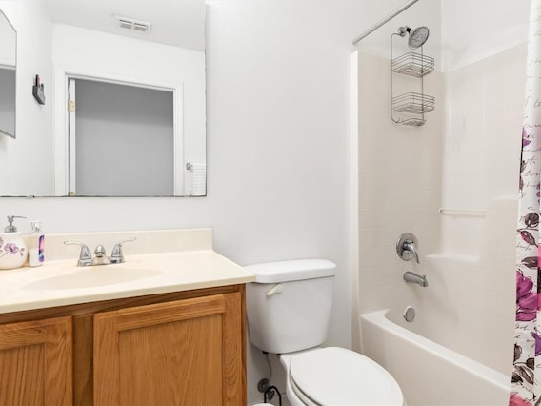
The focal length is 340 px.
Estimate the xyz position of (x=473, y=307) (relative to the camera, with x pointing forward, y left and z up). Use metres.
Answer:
(1.82, -1.13, -0.58)

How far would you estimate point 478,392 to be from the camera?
115 centimetres

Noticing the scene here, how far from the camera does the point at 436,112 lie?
2.07 m

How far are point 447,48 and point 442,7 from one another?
284mm

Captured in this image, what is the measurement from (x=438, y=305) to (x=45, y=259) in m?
1.97

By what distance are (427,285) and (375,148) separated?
2.67 ft

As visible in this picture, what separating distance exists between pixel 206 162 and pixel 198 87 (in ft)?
1.05

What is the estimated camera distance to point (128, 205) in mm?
1346

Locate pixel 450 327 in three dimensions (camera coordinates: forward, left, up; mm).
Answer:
(1892, -1040, -716)

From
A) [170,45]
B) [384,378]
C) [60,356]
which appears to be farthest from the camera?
[170,45]

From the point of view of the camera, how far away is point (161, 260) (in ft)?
4.14

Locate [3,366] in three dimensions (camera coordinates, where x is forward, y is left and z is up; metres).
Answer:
(0.77, 0.59, -0.36)

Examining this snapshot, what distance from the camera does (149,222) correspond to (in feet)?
4.51

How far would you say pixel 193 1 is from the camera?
144 cm

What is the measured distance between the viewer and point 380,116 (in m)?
1.83

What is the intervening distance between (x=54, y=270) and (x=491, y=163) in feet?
6.98

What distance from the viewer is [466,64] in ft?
6.56

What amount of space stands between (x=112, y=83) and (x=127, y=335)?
3.13ft

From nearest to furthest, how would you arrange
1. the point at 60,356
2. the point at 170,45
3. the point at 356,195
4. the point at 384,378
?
the point at 60,356, the point at 384,378, the point at 170,45, the point at 356,195

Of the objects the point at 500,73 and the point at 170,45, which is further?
the point at 500,73

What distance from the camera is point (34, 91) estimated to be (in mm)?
1235

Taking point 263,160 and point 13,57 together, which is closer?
point 13,57
